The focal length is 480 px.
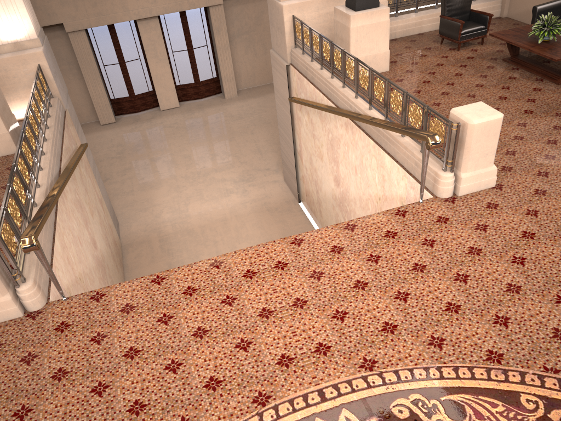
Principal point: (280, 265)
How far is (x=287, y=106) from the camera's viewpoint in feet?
30.8

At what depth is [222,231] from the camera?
10.2m

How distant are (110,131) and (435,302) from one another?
13.2 m

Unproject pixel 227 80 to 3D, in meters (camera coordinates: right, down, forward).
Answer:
(-1.68, -5.89, 15.34)

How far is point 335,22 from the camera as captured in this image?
7.89m

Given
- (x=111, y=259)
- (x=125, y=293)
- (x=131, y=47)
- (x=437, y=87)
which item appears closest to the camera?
(x=125, y=293)

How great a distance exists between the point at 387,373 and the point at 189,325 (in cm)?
167

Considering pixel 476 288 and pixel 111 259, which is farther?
pixel 111 259

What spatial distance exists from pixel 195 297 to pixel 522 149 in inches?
166

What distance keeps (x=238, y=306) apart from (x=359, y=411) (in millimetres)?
1411

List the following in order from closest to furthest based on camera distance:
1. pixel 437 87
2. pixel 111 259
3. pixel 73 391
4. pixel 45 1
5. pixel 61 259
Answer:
pixel 73 391 → pixel 61 259 → pixel 437 87 → pixel 111 259 → pixel 45 1

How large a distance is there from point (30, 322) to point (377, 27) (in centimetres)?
651

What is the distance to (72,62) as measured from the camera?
14237mm

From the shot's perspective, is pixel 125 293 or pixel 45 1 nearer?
pixel 125 293

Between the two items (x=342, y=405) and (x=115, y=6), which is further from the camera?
(x=115, y=6)

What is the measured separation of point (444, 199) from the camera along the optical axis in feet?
16.7

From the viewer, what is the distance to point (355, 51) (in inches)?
302

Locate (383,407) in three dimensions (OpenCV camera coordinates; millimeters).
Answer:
(706, 969, 3317)

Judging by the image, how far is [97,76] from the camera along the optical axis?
1414 centimetres

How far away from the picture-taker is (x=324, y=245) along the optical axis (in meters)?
4.71

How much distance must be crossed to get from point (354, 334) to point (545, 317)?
1480 millimetres

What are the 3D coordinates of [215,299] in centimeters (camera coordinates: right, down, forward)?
(-58, 30, 428)

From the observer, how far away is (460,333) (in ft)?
12.2
